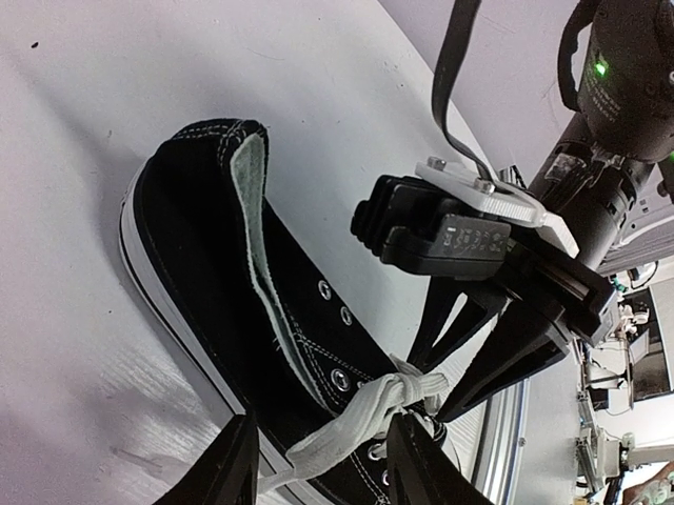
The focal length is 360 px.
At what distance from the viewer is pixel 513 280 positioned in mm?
150

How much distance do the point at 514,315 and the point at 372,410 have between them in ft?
0.259

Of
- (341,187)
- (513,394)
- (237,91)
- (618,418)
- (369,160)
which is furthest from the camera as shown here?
(618,418)

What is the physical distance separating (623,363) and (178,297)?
13.260 ft

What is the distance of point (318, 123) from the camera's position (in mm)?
248

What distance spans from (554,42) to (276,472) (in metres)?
0.631

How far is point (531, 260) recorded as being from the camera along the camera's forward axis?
14.8 cm

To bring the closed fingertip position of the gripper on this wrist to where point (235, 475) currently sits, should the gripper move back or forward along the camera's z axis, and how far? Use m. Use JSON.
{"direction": "back", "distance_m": 0.024}

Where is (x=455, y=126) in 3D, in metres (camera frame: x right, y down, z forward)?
(0.188, -0.177, 0.489)

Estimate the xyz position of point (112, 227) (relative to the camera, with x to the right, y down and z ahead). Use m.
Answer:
(-0.089, -0.007, 0.129)

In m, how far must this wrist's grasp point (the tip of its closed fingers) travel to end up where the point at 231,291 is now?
0.058

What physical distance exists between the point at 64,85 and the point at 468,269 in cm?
19.0

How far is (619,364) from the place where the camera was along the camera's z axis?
8.594 feet

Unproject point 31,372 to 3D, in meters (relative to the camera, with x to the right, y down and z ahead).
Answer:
(-0.105, 0.045, 0.090)

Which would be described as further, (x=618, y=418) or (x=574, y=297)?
(x=618, y=418)

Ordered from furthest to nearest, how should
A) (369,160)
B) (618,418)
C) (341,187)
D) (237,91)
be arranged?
(618,418) → (369,160) → (341,187) → (237,91)

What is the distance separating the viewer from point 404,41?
0.464 metres

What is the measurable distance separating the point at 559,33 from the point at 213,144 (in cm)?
58.3

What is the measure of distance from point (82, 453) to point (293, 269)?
11.2 cm

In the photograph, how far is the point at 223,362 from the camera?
0.396 feet

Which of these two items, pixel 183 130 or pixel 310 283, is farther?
pixel 310 283

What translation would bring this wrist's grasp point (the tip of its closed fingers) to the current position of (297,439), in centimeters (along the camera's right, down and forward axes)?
(-1.3, 2.6, 3.6)

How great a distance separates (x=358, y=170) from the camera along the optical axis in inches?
10.47

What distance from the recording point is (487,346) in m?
0.153

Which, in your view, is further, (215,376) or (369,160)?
(369,160)

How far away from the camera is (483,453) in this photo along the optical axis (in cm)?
28.3

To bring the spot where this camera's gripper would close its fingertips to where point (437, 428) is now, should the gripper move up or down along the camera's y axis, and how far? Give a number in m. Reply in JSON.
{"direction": "down", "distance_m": 0.048}
